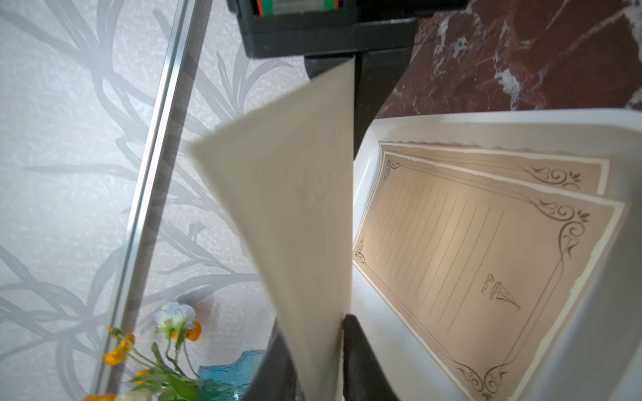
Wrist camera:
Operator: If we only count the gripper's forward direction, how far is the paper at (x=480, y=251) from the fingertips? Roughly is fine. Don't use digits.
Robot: eleven centimetres
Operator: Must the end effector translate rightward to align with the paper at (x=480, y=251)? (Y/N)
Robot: Y
